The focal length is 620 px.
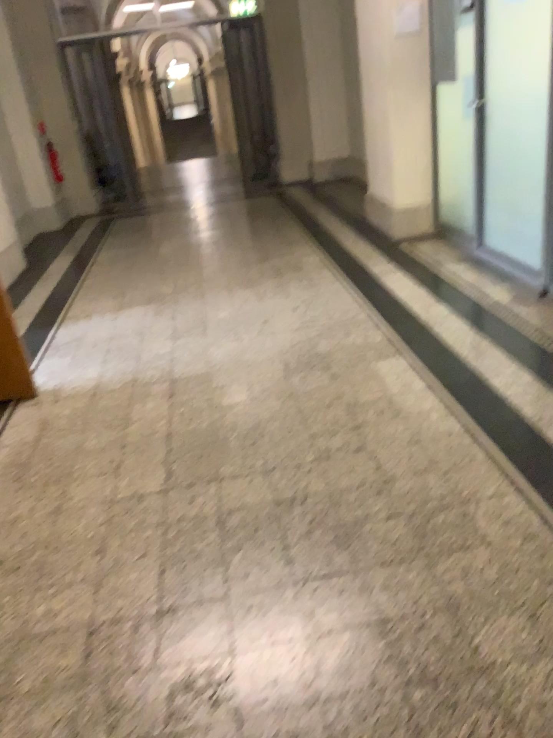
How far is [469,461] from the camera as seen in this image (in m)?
2.30

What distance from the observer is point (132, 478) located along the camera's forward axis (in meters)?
2.47

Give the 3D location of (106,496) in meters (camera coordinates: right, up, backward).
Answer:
(-0.66, -0.50, -2.38)

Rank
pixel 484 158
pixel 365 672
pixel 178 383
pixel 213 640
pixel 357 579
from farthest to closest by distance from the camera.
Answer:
pixel 484 158 > pixel 178 383 > pixel 357 579 > pixel 213 640 > pixel 365 672

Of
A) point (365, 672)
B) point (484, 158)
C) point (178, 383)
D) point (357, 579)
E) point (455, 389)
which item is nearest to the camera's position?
point (365, 672)

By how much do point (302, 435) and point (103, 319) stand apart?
7.23ft

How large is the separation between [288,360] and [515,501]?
1.54 metres

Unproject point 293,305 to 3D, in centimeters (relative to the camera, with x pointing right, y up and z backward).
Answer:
(11, 41, -409)

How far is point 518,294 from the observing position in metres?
3.70

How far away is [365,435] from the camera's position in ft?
8.38

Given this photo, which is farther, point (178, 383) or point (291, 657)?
point (178, 383)

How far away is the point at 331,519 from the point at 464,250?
10.5ft

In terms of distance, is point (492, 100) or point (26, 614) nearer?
point (26, 614)

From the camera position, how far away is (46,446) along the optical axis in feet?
9.17

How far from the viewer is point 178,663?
1641 mm

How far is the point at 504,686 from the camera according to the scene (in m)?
1.47

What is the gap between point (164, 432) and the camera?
279 cm

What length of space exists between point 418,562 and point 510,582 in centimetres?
26

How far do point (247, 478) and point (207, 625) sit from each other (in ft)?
2.33

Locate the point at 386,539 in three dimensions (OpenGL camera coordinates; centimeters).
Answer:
(35, -55, -197)

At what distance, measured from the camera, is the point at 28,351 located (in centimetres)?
394

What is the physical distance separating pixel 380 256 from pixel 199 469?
2988 millimetres

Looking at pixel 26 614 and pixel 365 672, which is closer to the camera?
pixel 365 672
